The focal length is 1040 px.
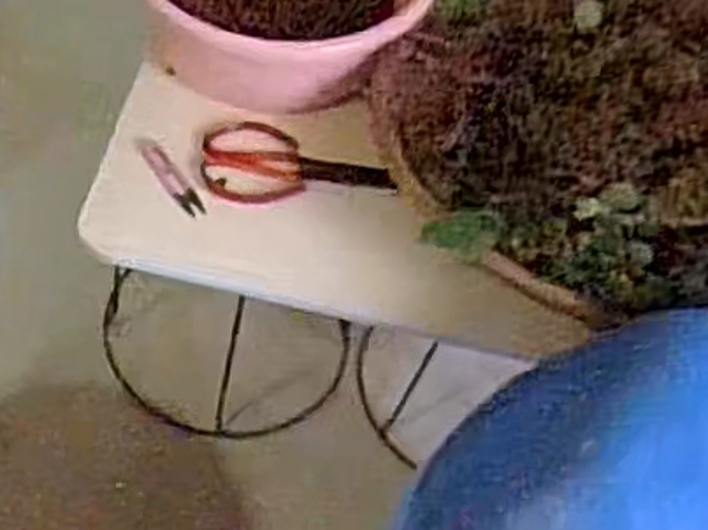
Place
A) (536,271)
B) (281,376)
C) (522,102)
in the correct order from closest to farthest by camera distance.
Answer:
(536,271) < (522,102) < (281,376)

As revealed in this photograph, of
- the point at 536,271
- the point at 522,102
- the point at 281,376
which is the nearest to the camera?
the point at 536,271

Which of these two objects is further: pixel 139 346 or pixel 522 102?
pixel 139 346

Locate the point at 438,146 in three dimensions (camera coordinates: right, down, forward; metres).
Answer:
(0.074, -0.112, 1.064)

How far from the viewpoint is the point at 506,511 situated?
30.34 inches

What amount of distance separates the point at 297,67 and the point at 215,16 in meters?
0.172

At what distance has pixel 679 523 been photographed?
30.24 inches

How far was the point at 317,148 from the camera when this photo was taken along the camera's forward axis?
107.7 centimetres

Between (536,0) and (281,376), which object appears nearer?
(536,0)

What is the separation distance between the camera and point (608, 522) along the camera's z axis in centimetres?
75.9

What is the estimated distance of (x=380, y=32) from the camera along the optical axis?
1.061 metres

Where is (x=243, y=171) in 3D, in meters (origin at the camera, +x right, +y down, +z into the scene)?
(-0.116, -0.094, 1.062)

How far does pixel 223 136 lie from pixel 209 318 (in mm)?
419

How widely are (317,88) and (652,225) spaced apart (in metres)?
0.339

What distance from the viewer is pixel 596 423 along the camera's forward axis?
32.33 inches

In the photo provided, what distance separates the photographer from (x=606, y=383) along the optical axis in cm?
87.6

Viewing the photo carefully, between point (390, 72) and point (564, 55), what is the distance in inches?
6.48

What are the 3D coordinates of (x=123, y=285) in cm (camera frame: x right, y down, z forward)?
(-31.8, 2.7, 140.6)

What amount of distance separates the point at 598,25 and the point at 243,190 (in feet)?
1.211

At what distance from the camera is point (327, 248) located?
139.1 centimetres

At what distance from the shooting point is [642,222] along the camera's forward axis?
3.277 ft

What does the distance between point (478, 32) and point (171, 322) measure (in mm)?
582
